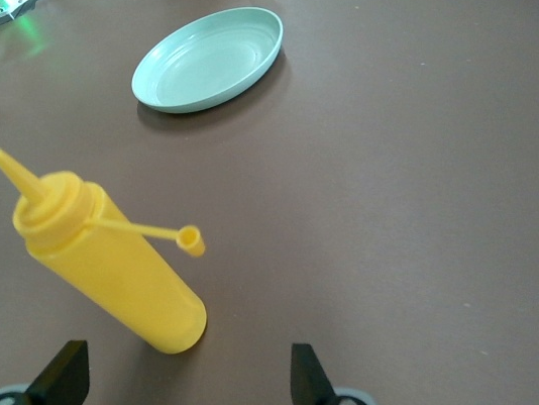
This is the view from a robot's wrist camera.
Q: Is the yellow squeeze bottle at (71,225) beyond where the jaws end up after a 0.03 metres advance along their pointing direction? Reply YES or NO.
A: NO
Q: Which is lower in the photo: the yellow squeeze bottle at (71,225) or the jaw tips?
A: the jaw tips
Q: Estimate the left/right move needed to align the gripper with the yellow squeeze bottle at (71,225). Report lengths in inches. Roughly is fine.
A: 2 inches to the left
